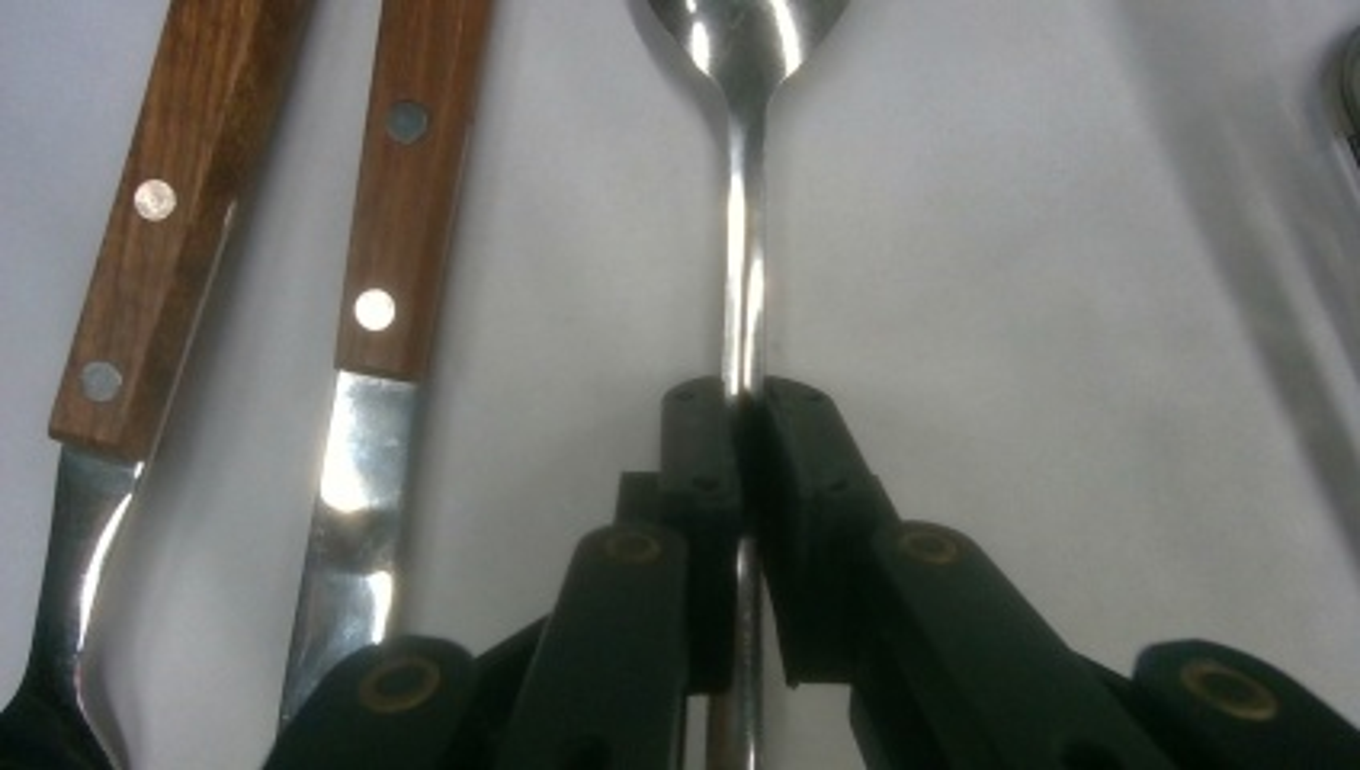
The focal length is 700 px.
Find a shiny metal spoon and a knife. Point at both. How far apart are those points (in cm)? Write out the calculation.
Shiny metal spoon: pixel (748, 40), depth: about 9.1 cm
Knife: pixel (431, 33), depth: about 9.9 cm
Difference across the image: about 4.5 cm
Depth difference = 9.9 - 9.1 = 0.8 cm
Straight-line distance = sqrt(difference across the image^2 + depth difference^2) = sqrt(4.5^2 + 0.8^2) = 4.6 cm
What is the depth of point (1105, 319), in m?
0.11
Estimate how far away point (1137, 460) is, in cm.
11.0
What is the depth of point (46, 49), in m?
0.11
